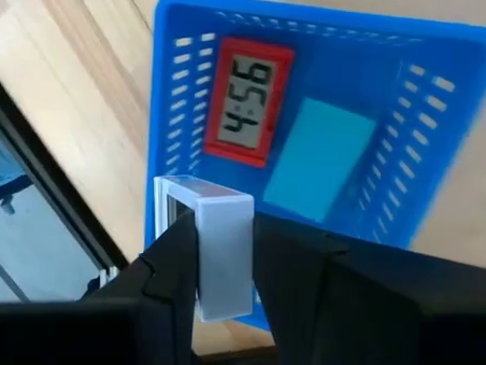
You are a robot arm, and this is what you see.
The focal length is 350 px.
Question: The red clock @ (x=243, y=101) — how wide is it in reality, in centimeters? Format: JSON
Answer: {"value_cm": 3.5}

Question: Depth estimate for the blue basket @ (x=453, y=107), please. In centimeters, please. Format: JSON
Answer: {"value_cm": 11.6}

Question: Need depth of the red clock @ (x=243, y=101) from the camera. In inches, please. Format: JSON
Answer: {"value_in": 7.2}

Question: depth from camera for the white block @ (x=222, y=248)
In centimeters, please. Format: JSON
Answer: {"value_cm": 9.2}

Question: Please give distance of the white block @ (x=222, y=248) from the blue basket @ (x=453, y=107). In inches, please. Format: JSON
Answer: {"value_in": 3.7}

